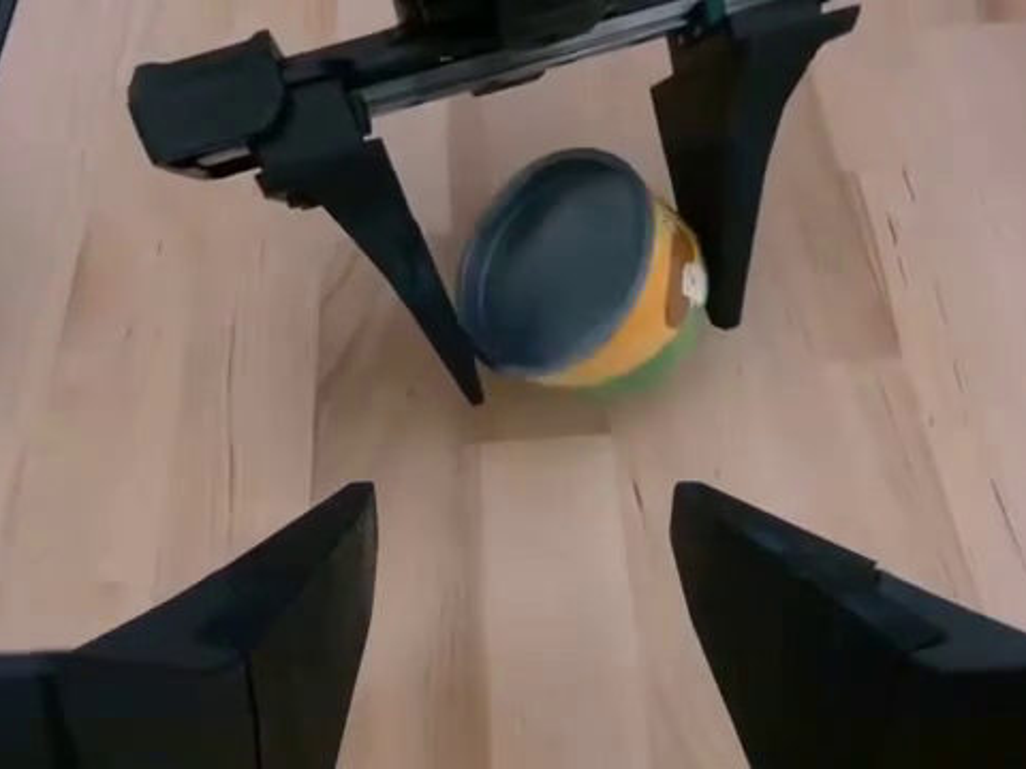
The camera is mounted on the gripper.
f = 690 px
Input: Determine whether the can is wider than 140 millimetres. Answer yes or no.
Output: No
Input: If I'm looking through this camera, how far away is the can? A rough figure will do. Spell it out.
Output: One hundred seventy-eight millimetres
